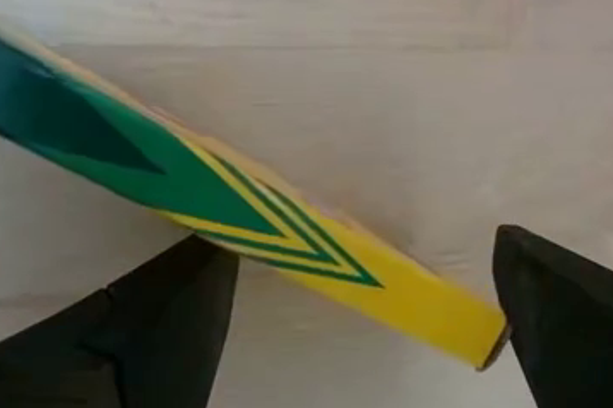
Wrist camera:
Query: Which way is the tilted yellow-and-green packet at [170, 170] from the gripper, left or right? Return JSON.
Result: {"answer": "left"}
